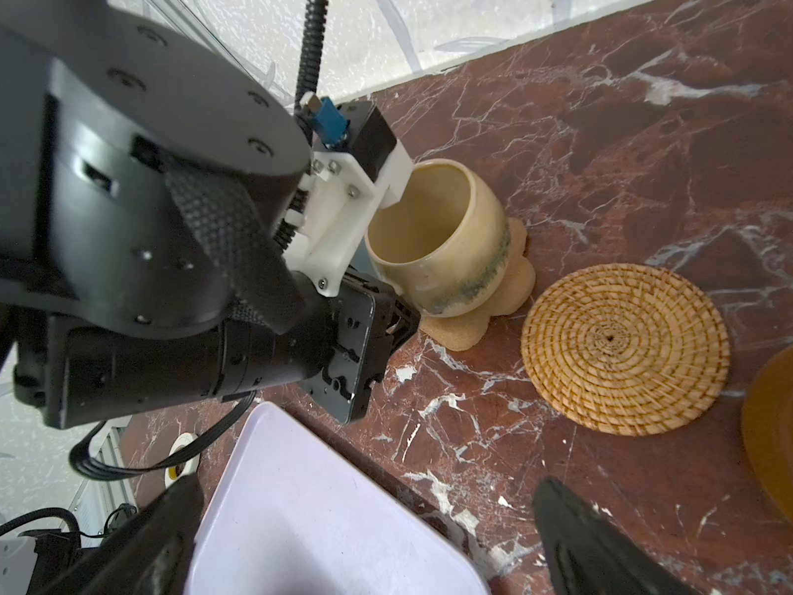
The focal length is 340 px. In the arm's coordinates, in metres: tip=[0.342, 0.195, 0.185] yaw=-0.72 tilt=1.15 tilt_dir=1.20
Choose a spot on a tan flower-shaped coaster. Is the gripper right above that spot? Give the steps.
Tan flower-shaped coaster: pixel (514, 288)
Spot straight below the gripper: (527, 508)
Offset right in the image ≈ 0.028 m, ignoring height (the point only appears left of the landing spot because of the viewpoint)
Offset up in the image ≈ 0.141 m
Image right, in the arm's axes = (cos(yaw), sin(yaw)) = (cos(-0.72), sin(-0.72)) = (0.752, -0.659)
Image up, in the arm's axes = (-sin(yaw), cos(yaw)) = (0.659, 0.752)
Move = offset right × image right + offset up × image up = 0.028 × (0.752, -0.659) + 0.141 × (0.659, 0.752) = (0.114, 0.088) m
Target = tip + move = (0.342, 0.195) + (0.114, 0.088) = (0.456, 0.283) m
Length of the move = √(0.114² + 0.088²) = 0.144 m
Lined up (within 0.02 m)? 0.144 ≥ 0.02, so no
